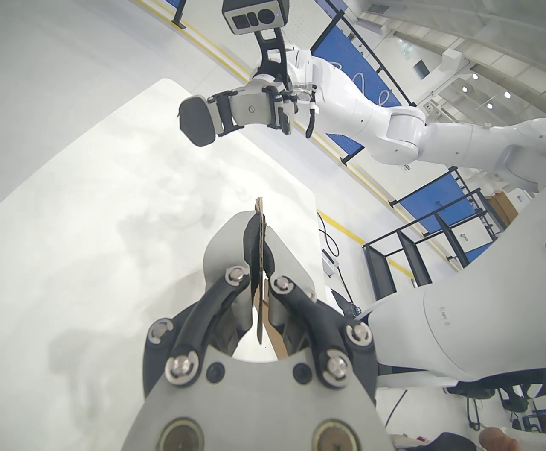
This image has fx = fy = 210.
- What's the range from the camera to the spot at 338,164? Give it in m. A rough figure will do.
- Approx. 3.10 m
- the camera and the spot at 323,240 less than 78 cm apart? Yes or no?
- No
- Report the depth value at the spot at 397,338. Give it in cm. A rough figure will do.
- Approx. 48 cm
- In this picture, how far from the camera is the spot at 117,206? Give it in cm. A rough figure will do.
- Approx. 30 cm
